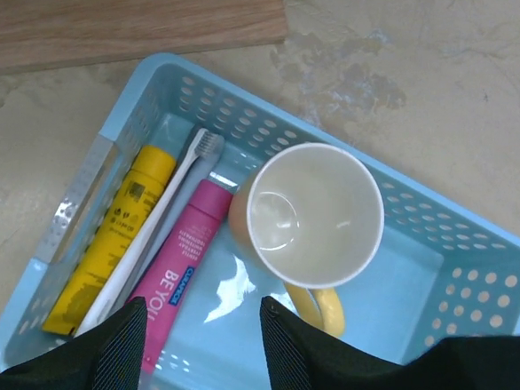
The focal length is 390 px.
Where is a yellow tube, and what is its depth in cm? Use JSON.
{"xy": [141, 188], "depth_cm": 27.6}
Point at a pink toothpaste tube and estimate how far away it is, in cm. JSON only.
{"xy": [165, 282], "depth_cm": 28.0}
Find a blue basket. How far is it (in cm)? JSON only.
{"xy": [453, 281], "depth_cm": 30.7}
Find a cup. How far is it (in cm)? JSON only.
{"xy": [306, 208], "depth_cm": 26.4}
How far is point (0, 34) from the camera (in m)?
0.293
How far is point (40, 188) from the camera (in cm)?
30.0
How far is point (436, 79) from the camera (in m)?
0.344
